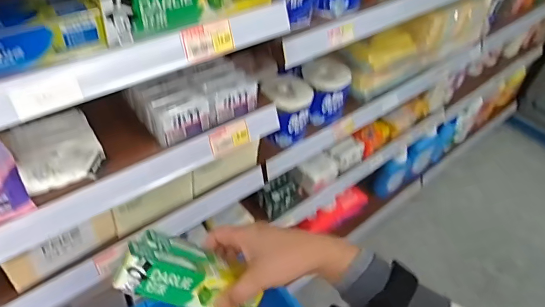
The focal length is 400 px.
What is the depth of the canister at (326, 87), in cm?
88.7
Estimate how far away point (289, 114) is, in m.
0.779
